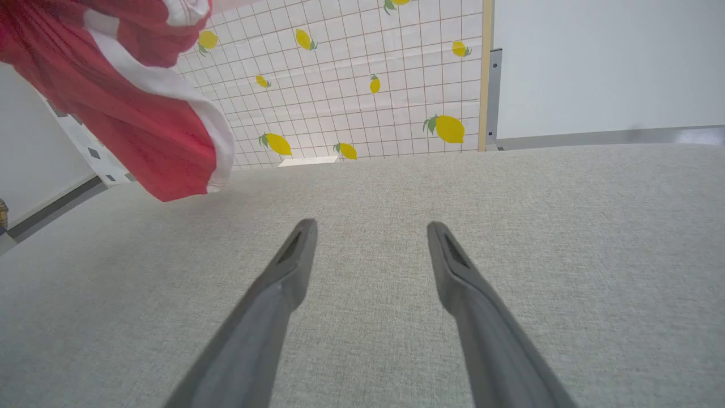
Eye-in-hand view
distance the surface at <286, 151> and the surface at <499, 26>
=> 76.1 cm.
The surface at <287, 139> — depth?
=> 97.5 cm.
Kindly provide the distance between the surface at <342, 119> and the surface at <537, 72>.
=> 60.3 cm.
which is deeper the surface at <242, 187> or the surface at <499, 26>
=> The surface at <499, 26>.
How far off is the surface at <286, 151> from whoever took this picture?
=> 100.2 cm.
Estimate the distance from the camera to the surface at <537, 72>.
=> 82.8 cm.
